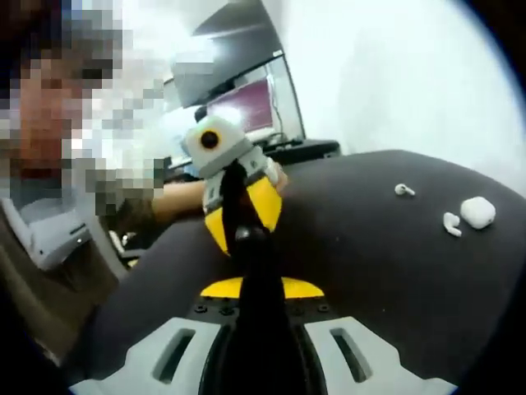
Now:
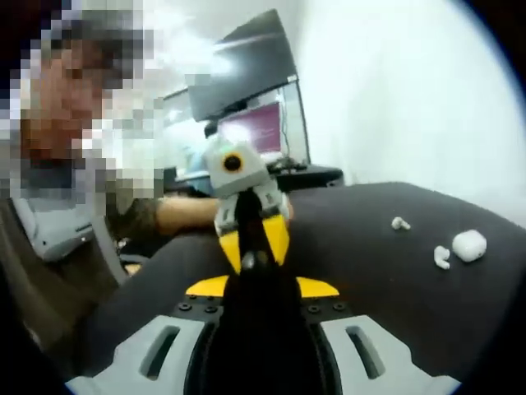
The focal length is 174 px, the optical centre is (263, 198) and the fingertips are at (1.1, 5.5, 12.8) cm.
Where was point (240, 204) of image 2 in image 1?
[225, 180]
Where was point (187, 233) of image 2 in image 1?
[183, 218]
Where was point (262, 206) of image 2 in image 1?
[247, 173]
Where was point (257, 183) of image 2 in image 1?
[240, 154]
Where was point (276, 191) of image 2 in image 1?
[260, 156]
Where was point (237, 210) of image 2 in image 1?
[222, 186]
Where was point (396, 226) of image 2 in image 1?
[400, 192]
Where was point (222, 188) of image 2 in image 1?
[206, 168]
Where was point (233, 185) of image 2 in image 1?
[216, 162]
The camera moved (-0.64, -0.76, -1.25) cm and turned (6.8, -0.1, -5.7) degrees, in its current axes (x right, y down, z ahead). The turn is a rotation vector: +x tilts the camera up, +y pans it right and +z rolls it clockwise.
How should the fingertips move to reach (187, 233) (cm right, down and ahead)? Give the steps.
In image 1: (183, 218)
Lens distortion: small
Corrected for the turn = (183, 218) rotated by (-6.8, 0.1, 5.7) degrees = (179, 231)
Shift in x = 179 − 187 = -8 px, too small to triangulate
Depth by eye ≈ 32.5 cm
Right of the camera ≈ -15.3 cm
Down from the camera ≈ 7.1 cm
From the fingertips = (right, down, depth) − fingertips = (-15.3, 7.1, 32.5) − (1.1, 5.5, 12.8) = (-16.4, 1.6, 19.7) cm
Between the fingers? no
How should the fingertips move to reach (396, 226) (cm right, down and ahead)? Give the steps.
In image 1: (400, 192)
Lens distortion: too large to triangulate
Depth by eye ≈ 20.3 cm
Right of the camera ≈ 20.2 cm
Down from the camera ≈ 4.3 cm
From the fingertips = (right, down, depth) − fingertips = (20.2, 4.3, 20.3) − (1.1, 5.5, 12.8) = (19.1, -1.2, 7.5) cm
Between the fingers? no
